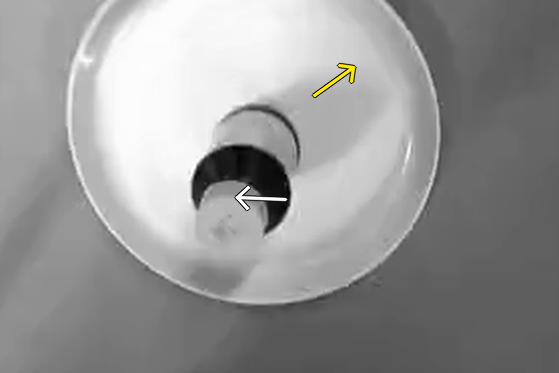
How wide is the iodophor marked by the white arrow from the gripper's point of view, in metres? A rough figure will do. Roughly 0.04 m
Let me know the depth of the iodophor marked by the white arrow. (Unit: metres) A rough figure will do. Roughly 0.31 m
